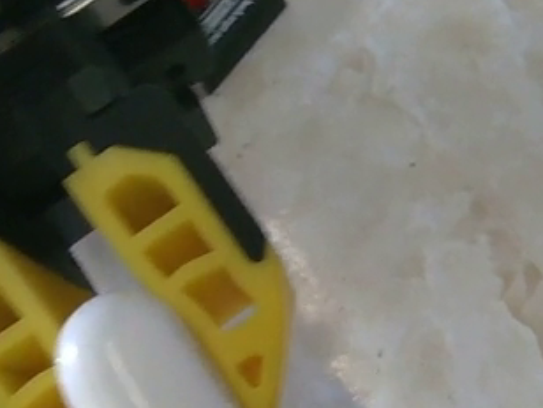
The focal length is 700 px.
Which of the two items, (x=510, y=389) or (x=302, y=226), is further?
(x=302, y=226)

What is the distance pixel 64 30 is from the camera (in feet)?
0.446

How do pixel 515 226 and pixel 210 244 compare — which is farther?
pixel 515 226

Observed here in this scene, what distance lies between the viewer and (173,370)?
0.113 m

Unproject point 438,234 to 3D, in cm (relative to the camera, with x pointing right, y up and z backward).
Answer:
(7.3, -1.3, -30.1)

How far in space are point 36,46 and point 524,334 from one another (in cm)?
21.9

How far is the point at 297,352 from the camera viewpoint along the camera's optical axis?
29.1 centimetres

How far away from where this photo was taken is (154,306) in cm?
12.0

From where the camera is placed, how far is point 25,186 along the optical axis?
155 millimetres

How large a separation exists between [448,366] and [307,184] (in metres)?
0.104

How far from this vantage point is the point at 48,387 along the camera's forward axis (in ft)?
0.413

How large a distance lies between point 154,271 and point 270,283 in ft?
0.071

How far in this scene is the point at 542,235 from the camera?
291mm

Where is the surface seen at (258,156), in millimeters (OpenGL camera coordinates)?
(-6, 22, -335)

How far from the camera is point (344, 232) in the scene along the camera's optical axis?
0.310 meters

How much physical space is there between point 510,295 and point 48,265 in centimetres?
19.9

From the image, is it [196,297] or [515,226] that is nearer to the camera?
[196,297]

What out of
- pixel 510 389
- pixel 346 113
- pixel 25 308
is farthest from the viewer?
pixel 346 113

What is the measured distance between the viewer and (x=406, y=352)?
0.282 m

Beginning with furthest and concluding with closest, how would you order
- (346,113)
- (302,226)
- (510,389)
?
1. (346,113)
2. (302,226)
3. (510,389)

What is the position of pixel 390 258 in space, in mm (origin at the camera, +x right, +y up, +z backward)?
(52, -24, -300)

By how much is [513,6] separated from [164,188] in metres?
0.266

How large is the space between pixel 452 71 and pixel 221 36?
112mm
